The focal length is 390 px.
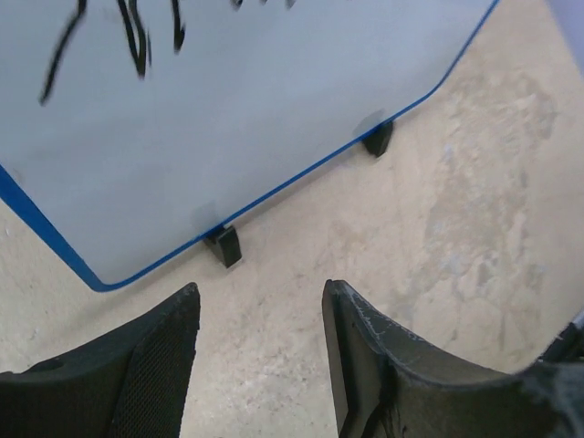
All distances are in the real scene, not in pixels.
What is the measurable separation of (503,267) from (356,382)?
0.327 metres

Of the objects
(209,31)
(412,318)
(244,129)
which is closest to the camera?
(209,31)

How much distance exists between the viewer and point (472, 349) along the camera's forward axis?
1.079 ft

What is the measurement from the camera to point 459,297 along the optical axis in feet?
1.090

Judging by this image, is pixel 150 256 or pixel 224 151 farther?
pixel 150 256

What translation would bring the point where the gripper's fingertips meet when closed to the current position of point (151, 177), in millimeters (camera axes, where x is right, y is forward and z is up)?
(-46, 4, 42)

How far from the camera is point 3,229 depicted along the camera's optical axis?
0.216 metres

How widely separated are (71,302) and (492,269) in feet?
1.095

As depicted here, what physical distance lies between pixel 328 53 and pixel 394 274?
0.642 feet

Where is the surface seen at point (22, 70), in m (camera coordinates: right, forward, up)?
(-0.060, 0.086, 0.033)

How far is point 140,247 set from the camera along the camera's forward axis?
0.634ft

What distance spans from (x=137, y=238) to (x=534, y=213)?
1.220 ft

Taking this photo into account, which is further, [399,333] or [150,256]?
[150,256]

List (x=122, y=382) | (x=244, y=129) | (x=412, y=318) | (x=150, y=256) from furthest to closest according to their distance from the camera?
(x=412, y=318)
(x=150, y=256)
(x=244, y=129)
(x=122, y=382)

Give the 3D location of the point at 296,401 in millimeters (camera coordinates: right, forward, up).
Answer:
(3, 263, -123)

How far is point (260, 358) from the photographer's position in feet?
0.850

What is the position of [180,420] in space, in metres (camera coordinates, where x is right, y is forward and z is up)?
(-0.029, 0.101, -0.053)

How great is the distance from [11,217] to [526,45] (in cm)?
50.1

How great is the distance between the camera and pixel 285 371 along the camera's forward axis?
0.264 metres

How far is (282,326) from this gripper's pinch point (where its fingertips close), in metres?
0.130

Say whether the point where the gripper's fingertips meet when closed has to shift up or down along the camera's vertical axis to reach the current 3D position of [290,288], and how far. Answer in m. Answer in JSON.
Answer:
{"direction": "down", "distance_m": 0.023}

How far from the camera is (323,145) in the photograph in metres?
0.253

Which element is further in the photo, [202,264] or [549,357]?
[549,357]

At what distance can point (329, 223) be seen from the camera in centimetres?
29.6

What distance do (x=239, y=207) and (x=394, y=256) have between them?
0.140m

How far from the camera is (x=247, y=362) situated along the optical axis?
255mm

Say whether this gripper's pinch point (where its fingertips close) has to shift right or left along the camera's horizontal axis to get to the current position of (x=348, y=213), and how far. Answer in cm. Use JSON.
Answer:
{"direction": "right", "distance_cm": 5.2}
